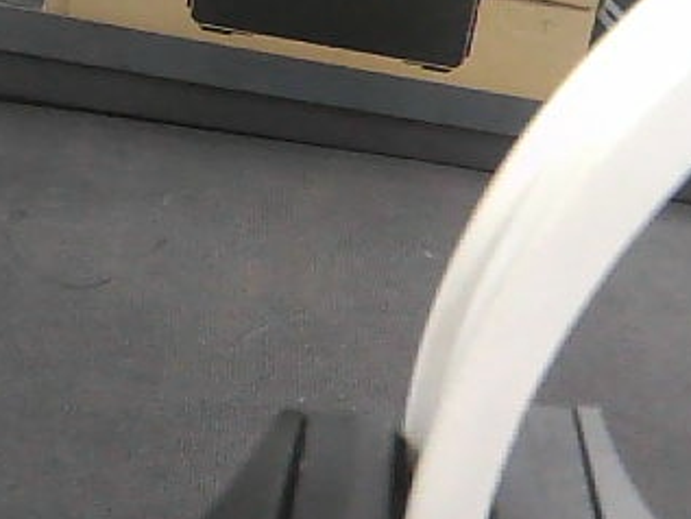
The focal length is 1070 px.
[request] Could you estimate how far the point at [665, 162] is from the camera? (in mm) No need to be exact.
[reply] The point at [665, 162] appears at a camera distance of 82 mm.
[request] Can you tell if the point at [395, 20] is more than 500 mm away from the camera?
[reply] yes
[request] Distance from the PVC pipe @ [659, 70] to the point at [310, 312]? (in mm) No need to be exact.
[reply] The segment joining the point at [310, 312] and the PVC pipe @ [659, 70] has a length of 633 mm.
